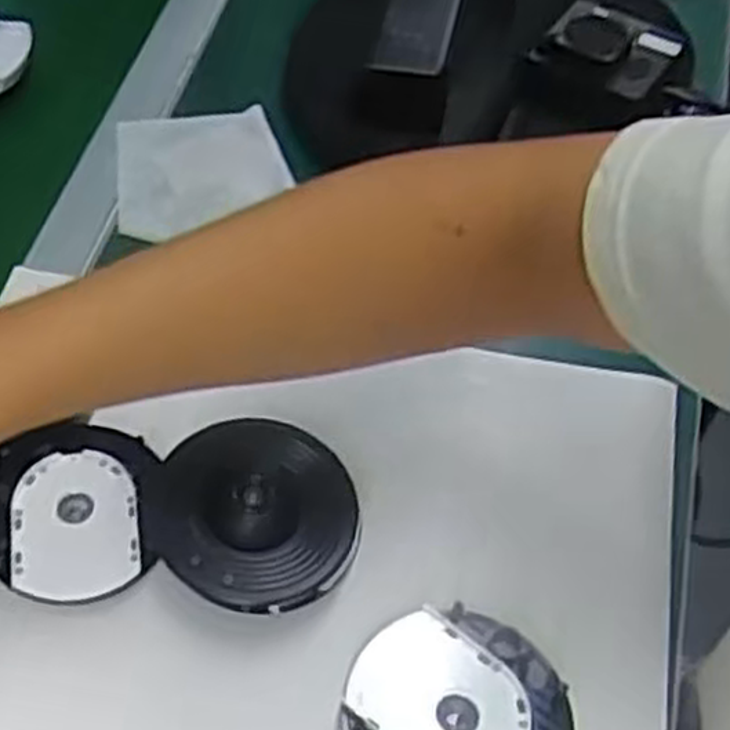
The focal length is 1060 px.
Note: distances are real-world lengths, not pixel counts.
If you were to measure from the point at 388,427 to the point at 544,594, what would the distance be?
117 millimetres

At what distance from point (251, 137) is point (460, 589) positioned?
309 millimetres

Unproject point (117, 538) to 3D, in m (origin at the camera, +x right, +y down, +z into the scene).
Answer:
(-0.118, 0.083, 0.496)

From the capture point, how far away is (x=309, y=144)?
0.670 meters

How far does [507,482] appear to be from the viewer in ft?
1.869

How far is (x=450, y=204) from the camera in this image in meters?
0.409

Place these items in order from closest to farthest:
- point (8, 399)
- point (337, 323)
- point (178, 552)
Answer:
point (8, 399) → point (337, 323) → point (178, 552)

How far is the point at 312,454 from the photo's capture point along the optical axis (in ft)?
1.683

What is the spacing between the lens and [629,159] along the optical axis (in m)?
0.392

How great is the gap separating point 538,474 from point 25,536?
26.5 centimetres

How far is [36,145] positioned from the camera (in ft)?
3.470

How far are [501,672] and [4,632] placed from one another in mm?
225

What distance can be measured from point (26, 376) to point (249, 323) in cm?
8.4

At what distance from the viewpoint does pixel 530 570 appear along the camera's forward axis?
1.838 ft

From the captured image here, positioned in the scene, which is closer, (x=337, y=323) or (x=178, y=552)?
(x=337, y=323)

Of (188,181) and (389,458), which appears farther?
(188,181)

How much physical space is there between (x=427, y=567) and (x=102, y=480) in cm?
17.6

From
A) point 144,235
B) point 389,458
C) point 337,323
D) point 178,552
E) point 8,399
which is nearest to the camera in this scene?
point 8,399

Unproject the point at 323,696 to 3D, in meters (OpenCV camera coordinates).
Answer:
(-0.020, 0.157, 0.499)

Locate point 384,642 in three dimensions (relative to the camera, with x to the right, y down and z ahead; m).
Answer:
(0.008, 0.125, 0.479)

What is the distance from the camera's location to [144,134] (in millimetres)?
674

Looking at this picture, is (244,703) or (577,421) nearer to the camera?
(244,703)

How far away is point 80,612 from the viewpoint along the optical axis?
0.478 meters
